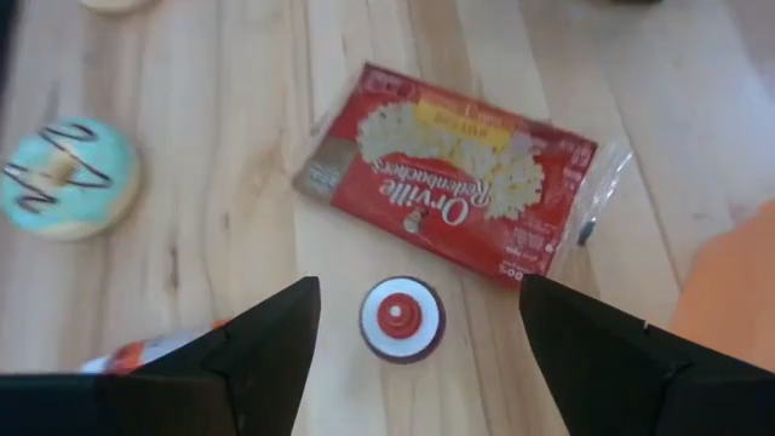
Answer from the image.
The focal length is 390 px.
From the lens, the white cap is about 13.6 cm away.
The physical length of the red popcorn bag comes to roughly 17.5 cm.
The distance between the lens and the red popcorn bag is 23.9 cm.
